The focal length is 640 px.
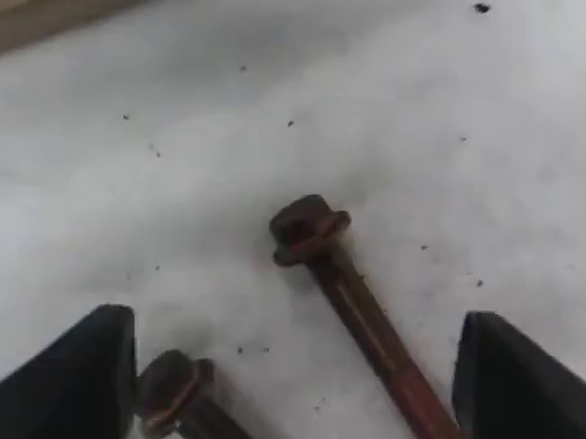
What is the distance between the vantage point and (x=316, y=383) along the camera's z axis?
0.541ft

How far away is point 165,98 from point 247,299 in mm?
54

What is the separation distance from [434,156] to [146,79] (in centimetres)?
7.8

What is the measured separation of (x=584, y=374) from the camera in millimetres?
94

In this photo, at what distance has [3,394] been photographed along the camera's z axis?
0.086 meters

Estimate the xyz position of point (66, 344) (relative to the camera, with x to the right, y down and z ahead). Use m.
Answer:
(-0.036, 0.020, 0.104)

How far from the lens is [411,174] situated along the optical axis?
0.559 ft

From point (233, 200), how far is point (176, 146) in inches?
0.77

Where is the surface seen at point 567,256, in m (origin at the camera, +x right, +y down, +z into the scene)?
(0.076, 0.010, 0.180)

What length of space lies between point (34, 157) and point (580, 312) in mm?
149

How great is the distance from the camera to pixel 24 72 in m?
0.149

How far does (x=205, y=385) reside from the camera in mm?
147

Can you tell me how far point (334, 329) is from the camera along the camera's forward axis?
166 mm

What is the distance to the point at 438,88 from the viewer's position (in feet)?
0.565

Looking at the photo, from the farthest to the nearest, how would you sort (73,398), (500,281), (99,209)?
(500,281) > (99,209) > (73,398)

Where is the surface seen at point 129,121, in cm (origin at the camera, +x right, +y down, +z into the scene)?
(-4.0, -2.4, 15.5)

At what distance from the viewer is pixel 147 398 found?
145 millimetres

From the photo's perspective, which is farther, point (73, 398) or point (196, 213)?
point (196, 213)

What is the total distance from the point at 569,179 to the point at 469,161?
1.20 inches

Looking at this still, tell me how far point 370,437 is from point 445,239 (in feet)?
0.179

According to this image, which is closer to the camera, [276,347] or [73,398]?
[73,398]

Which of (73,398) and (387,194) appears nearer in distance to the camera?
(73,398)

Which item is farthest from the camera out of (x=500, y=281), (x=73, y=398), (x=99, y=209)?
(x=500, y=281)
